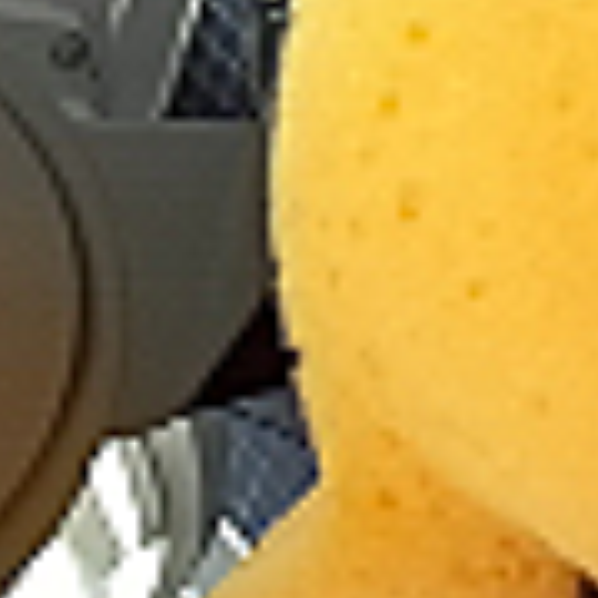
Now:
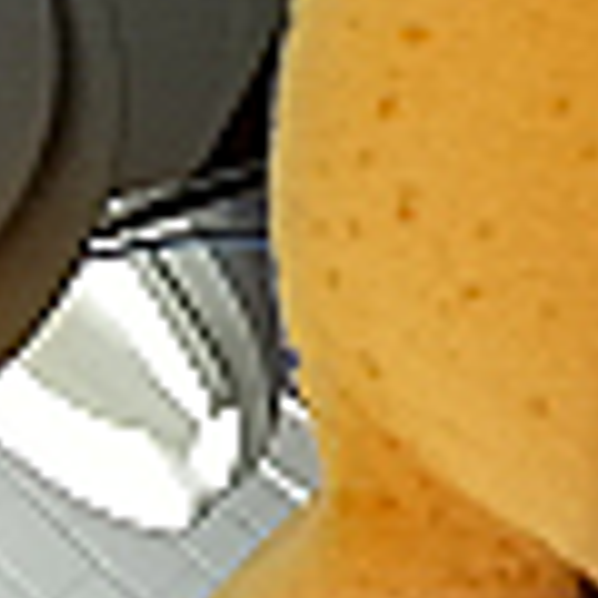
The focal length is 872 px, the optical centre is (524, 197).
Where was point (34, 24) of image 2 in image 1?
[50, 332]
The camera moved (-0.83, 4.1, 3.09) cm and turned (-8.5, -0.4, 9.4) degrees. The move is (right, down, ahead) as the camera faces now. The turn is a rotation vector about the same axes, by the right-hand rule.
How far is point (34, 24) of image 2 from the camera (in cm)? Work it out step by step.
Same point in image 1: (50, 332)
Lens distortion: small
Corrected for the turn = (50, 332) rotated by (8.5, 0.4, -9.4) degrees = (84, 275)
Parallax in y = 275 − 24 = 251 px
Pixels from centre = 275 − 197 = 78 px
Depth = (focal length × move down − pixels from centre × move ahead) ÷ parallax = (872 × 4.1 − 78 × 3.09) ÷ 251 = (3575.2 − 241.02) ÷ 251 = 3334.18 ÷ 251 = 13.3 cm
